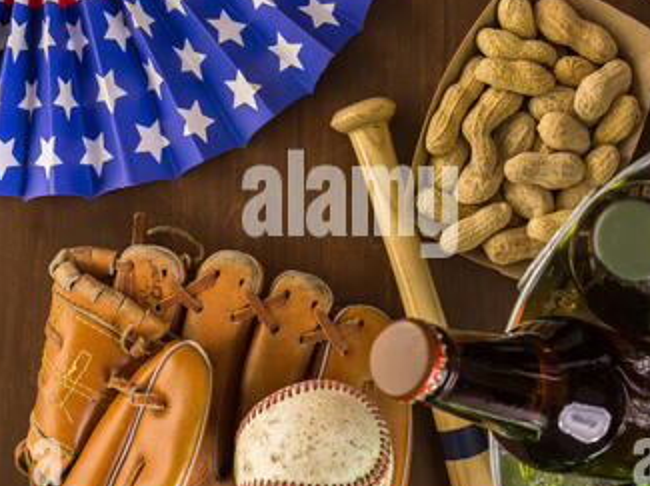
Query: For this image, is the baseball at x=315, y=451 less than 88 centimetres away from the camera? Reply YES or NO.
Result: YES
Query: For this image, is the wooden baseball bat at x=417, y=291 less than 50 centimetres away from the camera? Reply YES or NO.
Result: NO
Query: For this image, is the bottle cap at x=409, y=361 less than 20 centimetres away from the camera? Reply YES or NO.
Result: NO
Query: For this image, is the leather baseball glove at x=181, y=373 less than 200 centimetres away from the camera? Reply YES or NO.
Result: YES
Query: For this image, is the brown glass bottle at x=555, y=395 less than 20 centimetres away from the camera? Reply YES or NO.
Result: NO
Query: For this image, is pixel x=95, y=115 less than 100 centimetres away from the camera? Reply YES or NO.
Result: YES
